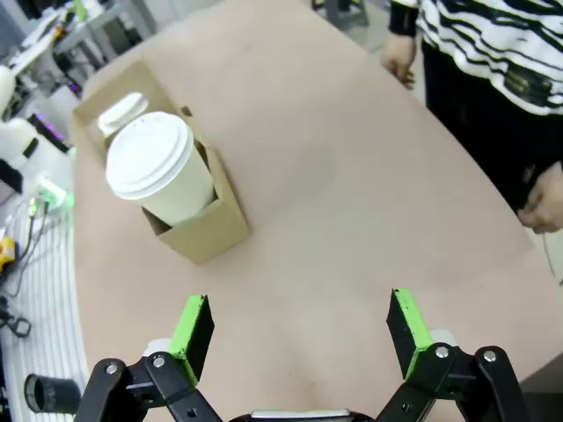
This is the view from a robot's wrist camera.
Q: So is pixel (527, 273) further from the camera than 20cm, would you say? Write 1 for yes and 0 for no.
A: 1
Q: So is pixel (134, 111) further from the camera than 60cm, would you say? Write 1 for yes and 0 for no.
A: 0
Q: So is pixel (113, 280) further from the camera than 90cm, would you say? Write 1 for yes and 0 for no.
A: 0
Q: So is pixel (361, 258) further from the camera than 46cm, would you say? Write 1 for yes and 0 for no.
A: 0
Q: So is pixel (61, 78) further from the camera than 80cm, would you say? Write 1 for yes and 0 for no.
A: 1
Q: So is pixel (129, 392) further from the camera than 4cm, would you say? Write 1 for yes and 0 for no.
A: 1
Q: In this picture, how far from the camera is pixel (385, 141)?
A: The depth of pixel (385, 141) is 41.2cm.
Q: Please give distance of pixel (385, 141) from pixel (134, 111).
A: Going straight from pixel (385, 141) to pixel (134, 111) covers 31.9cm.
